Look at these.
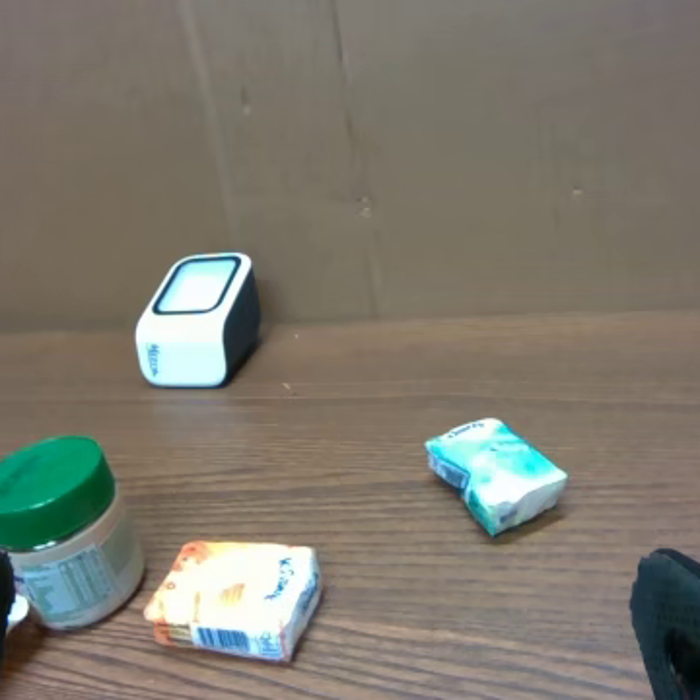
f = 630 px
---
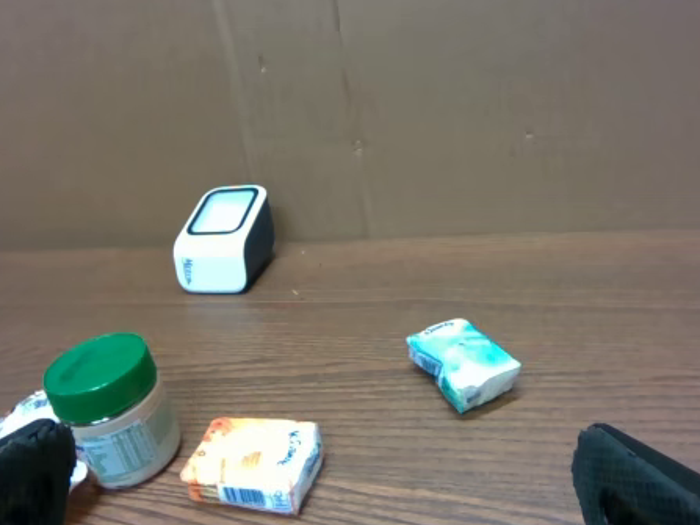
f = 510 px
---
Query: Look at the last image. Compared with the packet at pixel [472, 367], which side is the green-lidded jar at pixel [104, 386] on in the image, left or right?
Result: left
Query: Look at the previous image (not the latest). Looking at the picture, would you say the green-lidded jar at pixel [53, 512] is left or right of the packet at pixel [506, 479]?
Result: left
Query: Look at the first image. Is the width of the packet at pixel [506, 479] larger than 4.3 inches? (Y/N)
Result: N.
